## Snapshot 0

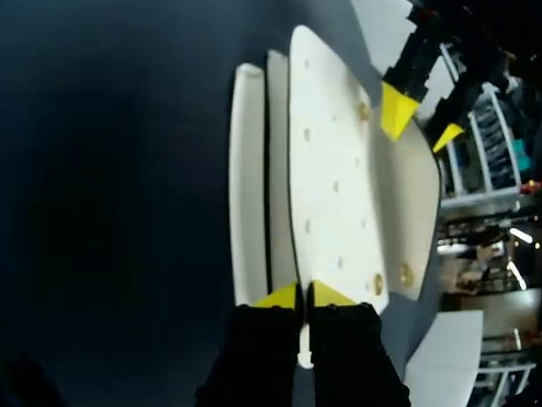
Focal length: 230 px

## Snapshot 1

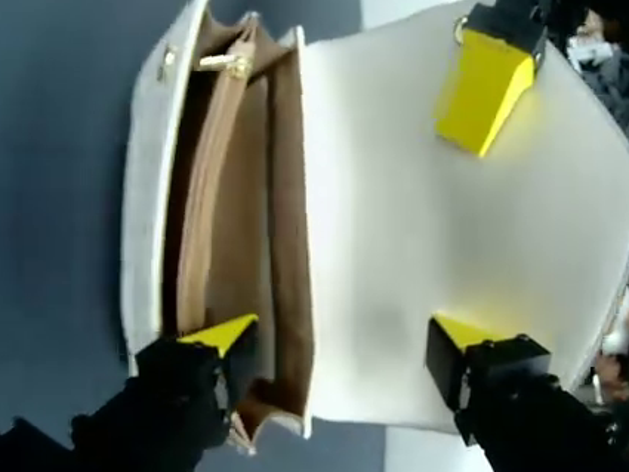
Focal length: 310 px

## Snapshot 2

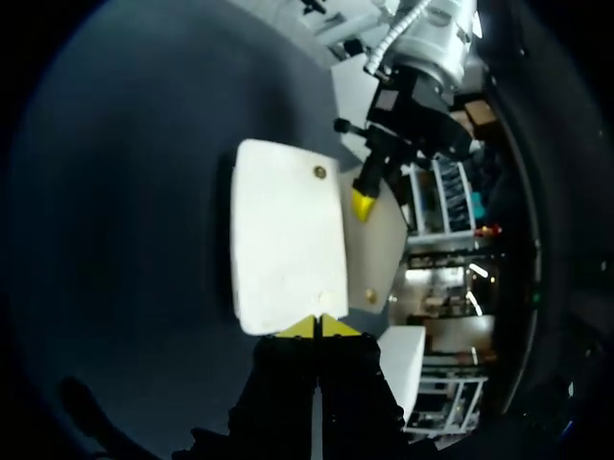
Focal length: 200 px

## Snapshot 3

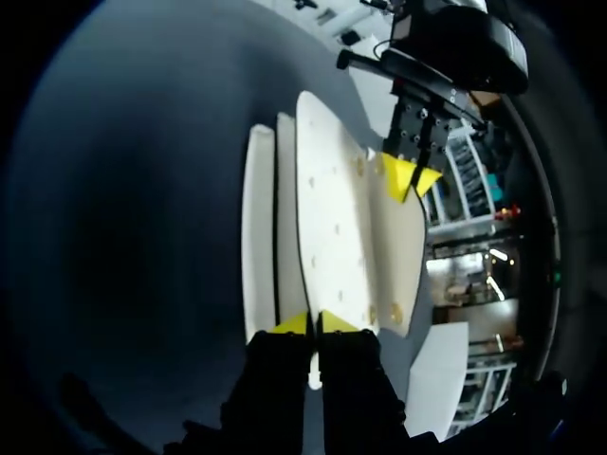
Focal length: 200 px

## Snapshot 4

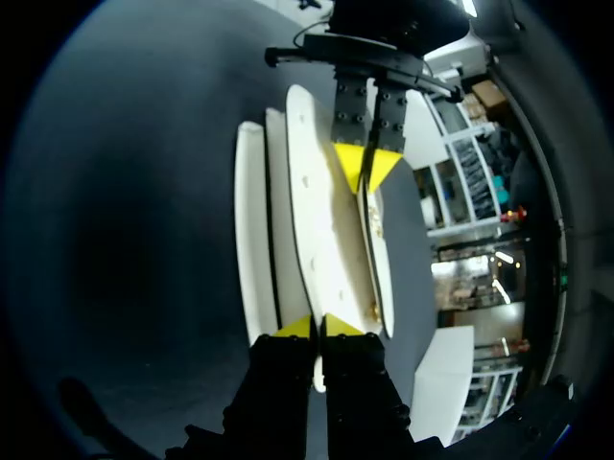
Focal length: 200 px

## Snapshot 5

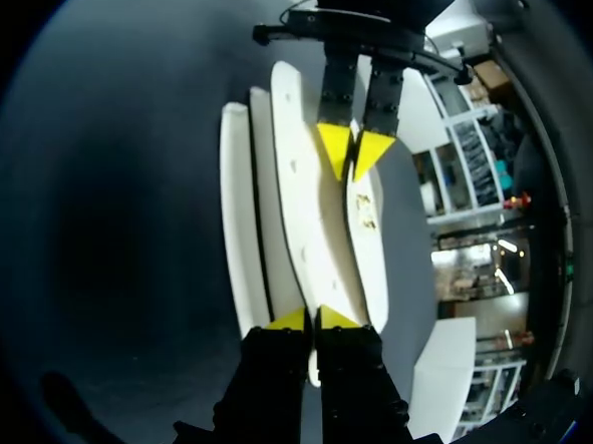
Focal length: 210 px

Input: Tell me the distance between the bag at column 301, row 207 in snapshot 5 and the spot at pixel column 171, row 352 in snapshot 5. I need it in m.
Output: around 0.115 m
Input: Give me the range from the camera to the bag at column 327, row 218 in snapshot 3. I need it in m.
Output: around 0.142 m
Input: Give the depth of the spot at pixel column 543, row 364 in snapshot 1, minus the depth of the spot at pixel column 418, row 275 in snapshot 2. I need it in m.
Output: -3.674 m
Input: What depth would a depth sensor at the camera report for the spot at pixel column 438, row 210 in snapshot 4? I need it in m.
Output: around 2.275 m
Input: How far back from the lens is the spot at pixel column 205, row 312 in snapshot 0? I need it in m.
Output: around 0.121 m
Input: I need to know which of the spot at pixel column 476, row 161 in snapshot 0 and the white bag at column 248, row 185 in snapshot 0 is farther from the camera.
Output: the spot at pixel column 476, row 161 in snapshot 0
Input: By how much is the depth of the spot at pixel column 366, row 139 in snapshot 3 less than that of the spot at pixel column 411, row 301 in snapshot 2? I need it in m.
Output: 3.433 m
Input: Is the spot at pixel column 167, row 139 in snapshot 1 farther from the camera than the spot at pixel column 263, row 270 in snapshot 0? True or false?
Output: false
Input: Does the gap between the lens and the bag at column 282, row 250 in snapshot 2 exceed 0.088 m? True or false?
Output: true
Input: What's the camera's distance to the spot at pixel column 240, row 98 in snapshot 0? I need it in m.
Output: around 0.153 m
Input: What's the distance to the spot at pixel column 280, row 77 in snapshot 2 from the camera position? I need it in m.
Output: around 0.319 m
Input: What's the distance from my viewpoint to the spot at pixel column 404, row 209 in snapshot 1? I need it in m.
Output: around 0.116 m
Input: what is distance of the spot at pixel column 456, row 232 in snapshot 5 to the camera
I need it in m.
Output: around 2.183 m
